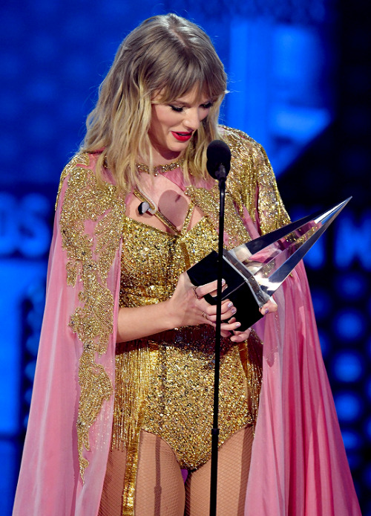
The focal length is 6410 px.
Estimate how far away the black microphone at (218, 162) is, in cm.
1085.8
